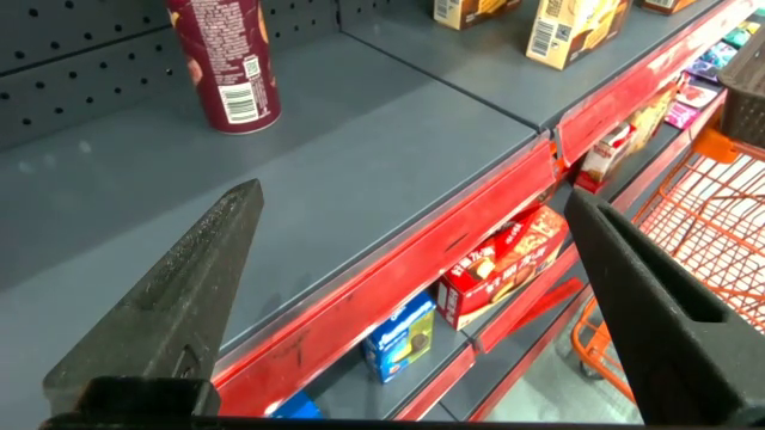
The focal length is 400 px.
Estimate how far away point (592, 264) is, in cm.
11.1
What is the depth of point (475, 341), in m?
0.661
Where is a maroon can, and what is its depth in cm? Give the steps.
Location: (219, 25)
Edge pixels: (188, 70), (268, 54)
Size in pixels = √((268 − 188)² + (70 − 54)²) = 82 px
True size ≈ 6.1 cm
Distance = focal length × true size ÷ size in pixels = 400 × 6.1 ÷ 82 = 29.8 cm
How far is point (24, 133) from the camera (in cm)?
33.9
